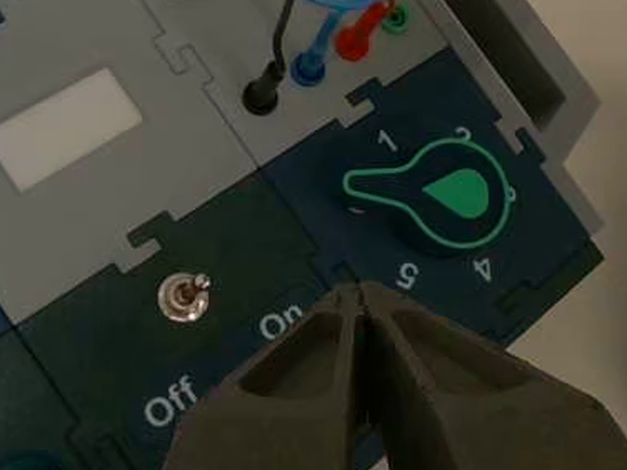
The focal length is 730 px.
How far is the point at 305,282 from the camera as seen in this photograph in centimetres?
26.1

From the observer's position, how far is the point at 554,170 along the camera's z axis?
298 millimetres

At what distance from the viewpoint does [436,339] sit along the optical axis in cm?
10.8

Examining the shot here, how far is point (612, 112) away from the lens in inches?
16.43

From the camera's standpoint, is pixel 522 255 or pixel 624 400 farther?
pixel 624 400

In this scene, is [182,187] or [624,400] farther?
[624,400]

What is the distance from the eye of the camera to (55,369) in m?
0.23

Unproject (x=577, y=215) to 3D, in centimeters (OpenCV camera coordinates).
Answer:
(10.8, -0.8, 29.6)

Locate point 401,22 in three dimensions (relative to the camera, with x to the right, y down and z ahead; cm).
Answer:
(3.6, -8.7, 29.0)

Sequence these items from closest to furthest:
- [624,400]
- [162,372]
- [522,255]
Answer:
[162,372] < [522,255] < [624,400]

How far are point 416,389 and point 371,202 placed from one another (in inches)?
6.54

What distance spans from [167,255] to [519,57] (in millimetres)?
171

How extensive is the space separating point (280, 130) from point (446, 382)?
0.19 m

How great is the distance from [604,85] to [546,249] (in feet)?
0.58

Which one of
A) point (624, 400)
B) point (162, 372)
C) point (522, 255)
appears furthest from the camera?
point (624, 400)

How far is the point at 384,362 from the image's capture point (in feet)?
0.38

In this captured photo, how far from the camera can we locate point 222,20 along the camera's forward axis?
27.0 cm

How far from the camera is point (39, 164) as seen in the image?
24.4 cm

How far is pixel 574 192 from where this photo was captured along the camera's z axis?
0.30 metres

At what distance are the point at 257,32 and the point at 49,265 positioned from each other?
0.377ft

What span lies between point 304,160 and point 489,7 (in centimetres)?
11.1

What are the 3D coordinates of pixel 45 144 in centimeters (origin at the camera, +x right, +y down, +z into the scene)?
(-9.2, -3.1, 24.6)

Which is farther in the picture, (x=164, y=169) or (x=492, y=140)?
(x=492, y=140)
